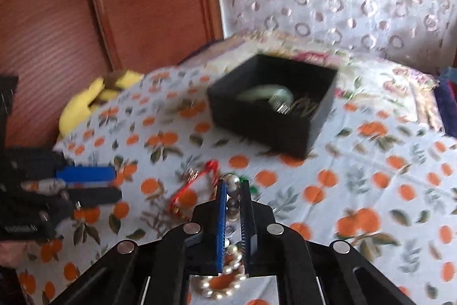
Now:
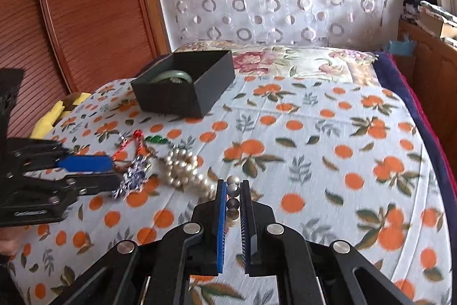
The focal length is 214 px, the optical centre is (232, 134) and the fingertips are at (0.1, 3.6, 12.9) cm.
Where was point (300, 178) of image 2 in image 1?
[410, 267]
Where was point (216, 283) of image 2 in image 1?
out of view
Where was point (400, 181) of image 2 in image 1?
out of view
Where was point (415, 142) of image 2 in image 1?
out of view
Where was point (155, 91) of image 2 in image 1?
[246, 111]
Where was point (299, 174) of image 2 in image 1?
[410, 262]
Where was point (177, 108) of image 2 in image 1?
[274, 140]
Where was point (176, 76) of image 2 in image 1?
[277, 97]
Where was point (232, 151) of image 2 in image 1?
[346, 223]
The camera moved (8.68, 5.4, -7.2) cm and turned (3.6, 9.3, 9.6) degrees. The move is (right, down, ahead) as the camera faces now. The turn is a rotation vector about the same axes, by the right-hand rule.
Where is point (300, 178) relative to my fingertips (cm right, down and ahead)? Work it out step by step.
Same point in image 1: (410, 267)
Lens distortion: too large to triangulate
Estimated depth ~ 19.6 cm
Right of the camera ~ 6.5 cm
Down from the camera ~ 4.2 cm
Offset = (right, down, depth) - fingertips = (6.5, 4.2, 19.6) - (0.1, 3.6, 12.9) = (6.4, 0.6, 6.7) cm
Would the fingertips close on that exact spot? no
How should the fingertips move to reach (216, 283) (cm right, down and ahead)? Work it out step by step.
Same point in image 1: out of view, so can't triangulate
Estimated depth ~ 13.1 cm
Right of the camera ~ -1.2 cm
Down from the camera ~ 11.1 cm
Offset = (right, down, depth) - fingertips = (-1.2, 11.1, 13.1) - (0.1, 3.6, 12.9) = (-1.3, 7.5, 0.2) cm
Would the fingertips close on that exact spot? no
